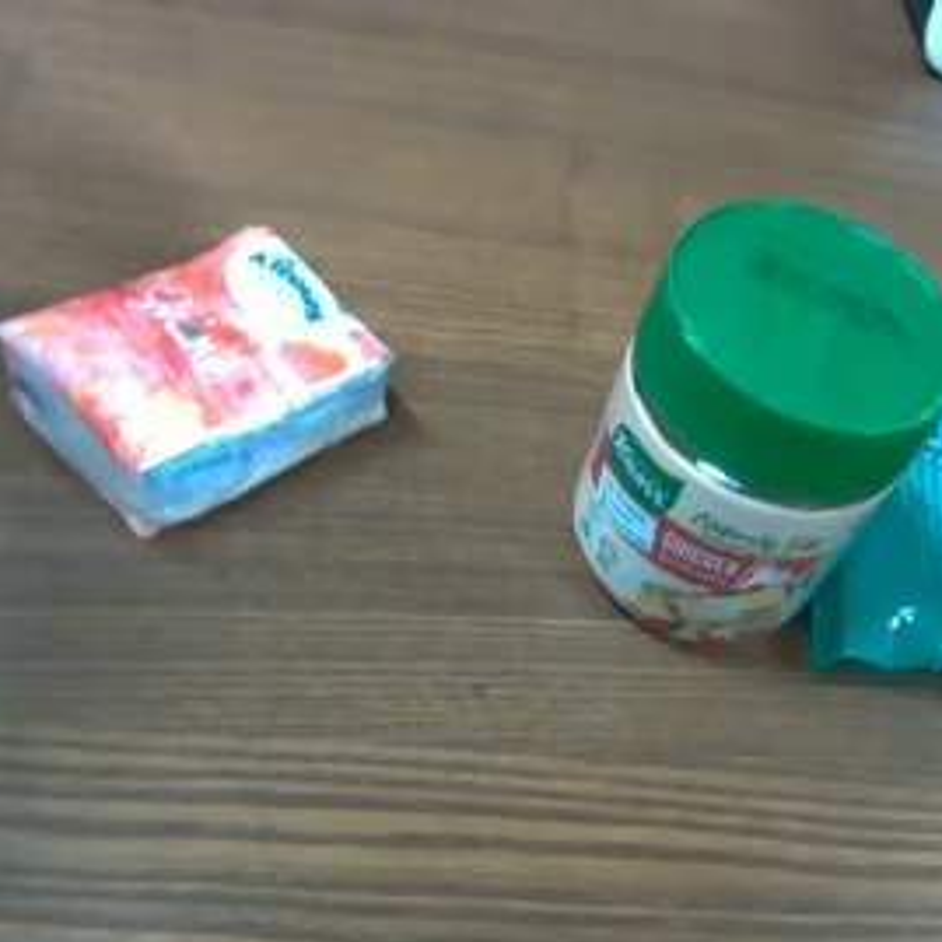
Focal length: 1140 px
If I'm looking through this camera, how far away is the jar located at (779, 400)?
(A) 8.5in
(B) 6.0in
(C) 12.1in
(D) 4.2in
(A)
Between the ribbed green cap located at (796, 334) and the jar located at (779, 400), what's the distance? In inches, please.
0.7in
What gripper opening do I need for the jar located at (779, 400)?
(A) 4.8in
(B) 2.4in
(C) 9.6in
(B)
